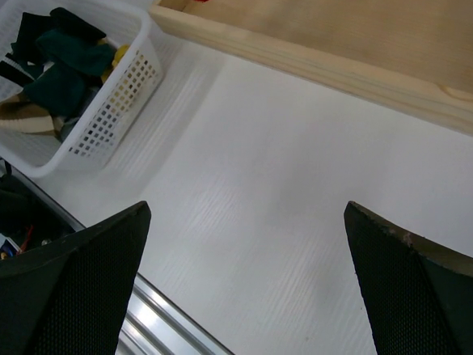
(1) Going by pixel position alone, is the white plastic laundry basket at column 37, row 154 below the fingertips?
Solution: no
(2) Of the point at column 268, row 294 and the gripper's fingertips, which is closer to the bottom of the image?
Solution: the point at column 268, row 294
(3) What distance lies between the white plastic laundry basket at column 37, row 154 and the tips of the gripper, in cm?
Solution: 43.0
